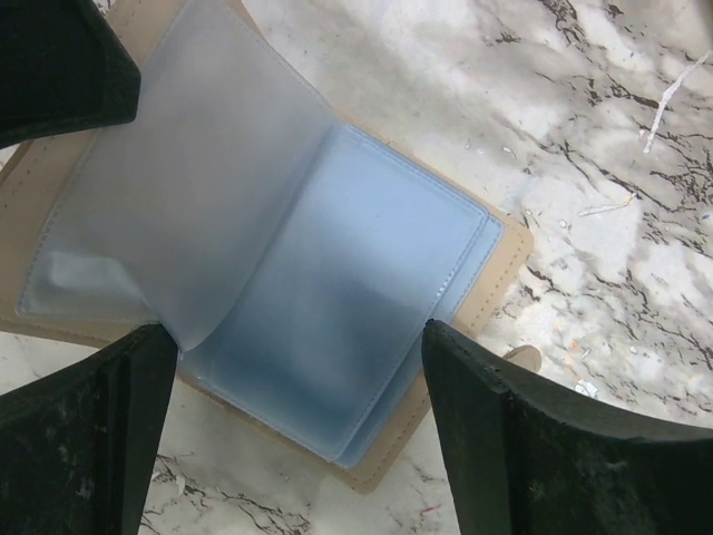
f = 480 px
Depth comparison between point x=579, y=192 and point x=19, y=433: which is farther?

Point x=579, y=192

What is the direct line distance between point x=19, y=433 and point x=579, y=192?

About 16.8cm

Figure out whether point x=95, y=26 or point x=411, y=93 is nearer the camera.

Point x=95, y=26

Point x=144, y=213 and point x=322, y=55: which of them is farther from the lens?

Point x=322, y=55

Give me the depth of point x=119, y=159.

About 11.0cm

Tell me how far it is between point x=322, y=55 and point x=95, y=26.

About 8.6cm

